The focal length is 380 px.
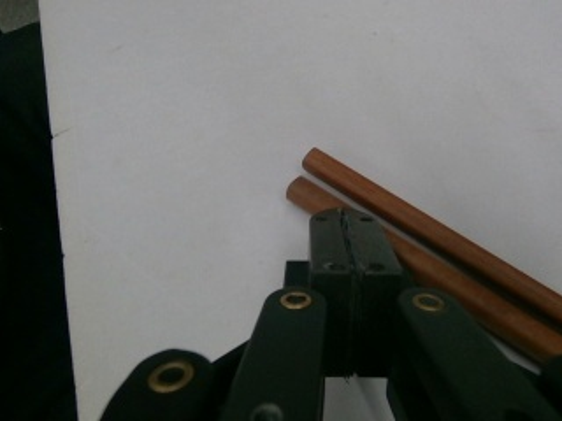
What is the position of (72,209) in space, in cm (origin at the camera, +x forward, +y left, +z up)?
(13.3, 7.1, 0.0)

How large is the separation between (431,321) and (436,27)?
0.126 meters

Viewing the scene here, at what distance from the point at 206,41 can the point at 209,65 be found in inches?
0.57

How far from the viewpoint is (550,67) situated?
127 millimetres

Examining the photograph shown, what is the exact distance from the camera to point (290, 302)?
2.66 inches

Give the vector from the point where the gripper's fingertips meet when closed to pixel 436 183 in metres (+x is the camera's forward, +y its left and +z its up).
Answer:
(0.005, -0.033, 0.015)

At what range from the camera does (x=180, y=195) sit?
12.9 cm

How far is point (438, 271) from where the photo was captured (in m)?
0.087

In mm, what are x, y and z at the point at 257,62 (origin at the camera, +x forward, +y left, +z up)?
(150, 9, 58)

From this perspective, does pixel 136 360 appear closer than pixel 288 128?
Yes

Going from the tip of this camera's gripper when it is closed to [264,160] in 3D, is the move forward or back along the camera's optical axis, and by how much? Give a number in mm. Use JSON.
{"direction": "forward", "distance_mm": 18}

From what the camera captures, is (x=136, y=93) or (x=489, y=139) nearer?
(x=489, y=139)

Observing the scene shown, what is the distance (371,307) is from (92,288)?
0.292ft

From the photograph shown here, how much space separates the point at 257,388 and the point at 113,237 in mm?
93

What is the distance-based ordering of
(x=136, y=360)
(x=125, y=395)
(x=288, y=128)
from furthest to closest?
(x=288, y=128)
(x=136, y=360)
(x=125, y=395)

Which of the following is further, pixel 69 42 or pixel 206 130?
pixel 69 42

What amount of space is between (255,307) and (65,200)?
0.078m

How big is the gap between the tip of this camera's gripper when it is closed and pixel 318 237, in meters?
0.029

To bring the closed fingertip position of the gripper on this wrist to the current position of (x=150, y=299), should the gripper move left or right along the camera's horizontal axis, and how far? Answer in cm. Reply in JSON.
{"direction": "left", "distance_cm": 5.4}

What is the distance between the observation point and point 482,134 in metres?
0.121

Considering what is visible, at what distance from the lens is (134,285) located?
0.387 ft

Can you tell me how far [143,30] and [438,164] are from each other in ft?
0.445

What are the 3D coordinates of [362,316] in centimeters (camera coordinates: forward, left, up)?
(7.2, -1.6, -2.0)

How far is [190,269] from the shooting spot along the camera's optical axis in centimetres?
11.7

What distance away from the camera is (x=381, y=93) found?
0.439 ft

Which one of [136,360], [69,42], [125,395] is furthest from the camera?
[69,42]

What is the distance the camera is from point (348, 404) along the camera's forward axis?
0.088 m
